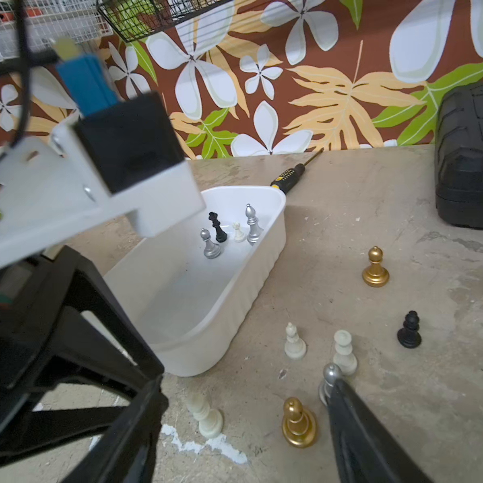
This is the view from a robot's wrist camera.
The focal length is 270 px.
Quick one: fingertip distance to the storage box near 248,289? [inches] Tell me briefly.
About 7.1 inches straight-line.
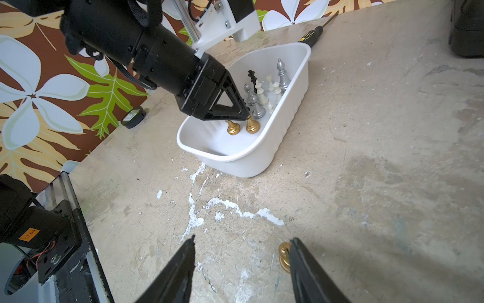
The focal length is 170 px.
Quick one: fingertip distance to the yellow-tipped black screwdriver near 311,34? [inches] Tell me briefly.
About 17.3 inches straight-line.
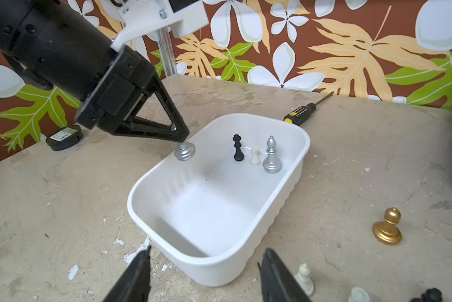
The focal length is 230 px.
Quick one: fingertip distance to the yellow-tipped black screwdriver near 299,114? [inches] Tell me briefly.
About 15.8 inches straight-line.
